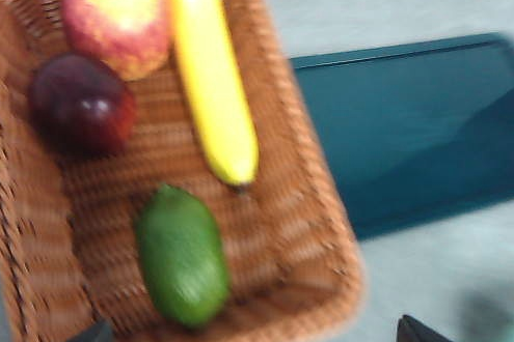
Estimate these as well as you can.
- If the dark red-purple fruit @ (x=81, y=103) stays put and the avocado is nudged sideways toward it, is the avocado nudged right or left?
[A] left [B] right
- [A] left
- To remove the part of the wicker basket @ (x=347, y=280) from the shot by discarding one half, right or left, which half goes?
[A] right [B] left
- [A] right
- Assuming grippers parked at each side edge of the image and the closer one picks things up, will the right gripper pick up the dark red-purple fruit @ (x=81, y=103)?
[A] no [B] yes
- [A] no
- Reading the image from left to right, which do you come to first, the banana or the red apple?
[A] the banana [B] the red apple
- [B] the red apple
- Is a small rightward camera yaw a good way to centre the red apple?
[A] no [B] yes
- [A] no
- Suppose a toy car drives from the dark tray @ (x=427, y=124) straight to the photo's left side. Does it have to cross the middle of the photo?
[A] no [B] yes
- [B] yes
